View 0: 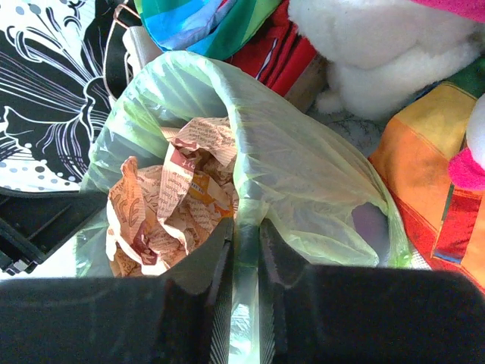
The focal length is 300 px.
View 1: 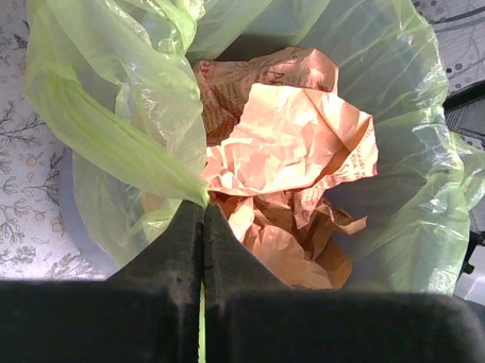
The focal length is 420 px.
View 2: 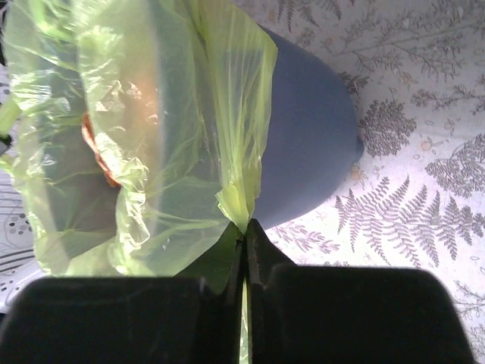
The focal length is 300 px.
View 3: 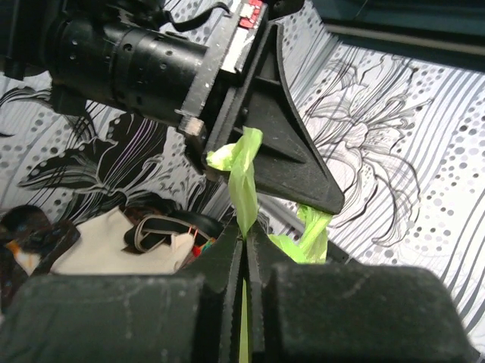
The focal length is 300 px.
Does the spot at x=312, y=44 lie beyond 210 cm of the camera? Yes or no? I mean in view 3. no
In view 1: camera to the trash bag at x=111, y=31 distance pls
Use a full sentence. Seen from the camera, the trash bag at x=111, y=31 lies at a depth of 15.1 cm.
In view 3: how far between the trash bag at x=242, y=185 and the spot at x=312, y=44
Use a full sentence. The vector from the trash bag at x=242, y=185 to the spot at x=312, y=44 has a length of 91.0 cm.
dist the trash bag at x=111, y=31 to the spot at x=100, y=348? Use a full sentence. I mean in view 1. The estimated distance from the spot at x=100, y=348 to the trash bag at x=111, y=31 is 14.4 cm.
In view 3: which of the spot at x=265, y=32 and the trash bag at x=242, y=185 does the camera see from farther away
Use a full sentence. Between the spot at x=265, y=32 and the trash bag at x=242, y=185, the more distant from the lens is the spot at x=265, y=32.
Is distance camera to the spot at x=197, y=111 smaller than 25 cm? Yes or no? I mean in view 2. yes
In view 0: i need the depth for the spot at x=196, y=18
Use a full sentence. The estimated depth of the spot at x=196, y=18 from the camera is 37.5 cm.
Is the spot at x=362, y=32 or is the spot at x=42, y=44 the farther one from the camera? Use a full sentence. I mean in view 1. Out of the spot at x=362, y=32 and the spot at x=42, y=44, the one further from the camera is the spot at x=362, y=32.
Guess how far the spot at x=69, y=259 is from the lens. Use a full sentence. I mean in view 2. The camera depth at the spot at x=69, y=259 is 24.2 cm.
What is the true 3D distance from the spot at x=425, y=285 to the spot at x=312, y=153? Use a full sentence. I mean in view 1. In the real scene, the spot at x=425, y=285 and the spot at x=312, y=153 are separated by 10.4 cm, point to point.
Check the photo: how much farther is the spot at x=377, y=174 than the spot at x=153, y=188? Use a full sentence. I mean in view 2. Seen from the camera, the spot at x=377, y=174 lies further off than the spot at x=153, y=188 by about 20.3 cm.
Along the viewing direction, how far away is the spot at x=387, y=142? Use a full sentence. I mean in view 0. Relative to the camera, the spot at x=387, y=142 sits at a depth of 31.1 cm.
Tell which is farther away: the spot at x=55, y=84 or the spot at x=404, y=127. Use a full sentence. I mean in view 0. Of the pair the spot at x=55, y=84 and the spot at x=404, y=127, the one farther out is the spot at x=55, y=84.
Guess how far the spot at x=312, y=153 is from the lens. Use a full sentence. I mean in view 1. The spot at x=312, y=153 lies at roughly 24.2 cm from the camera.
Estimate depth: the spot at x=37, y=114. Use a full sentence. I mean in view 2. The spot at x=37, y=114 has a depth from the camera of 25.6 cm.
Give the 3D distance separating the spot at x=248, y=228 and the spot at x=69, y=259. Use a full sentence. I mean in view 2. Going straight from the spot at x=248, y=228 to the spot at x=69, y=259 covers 19.3 cm.
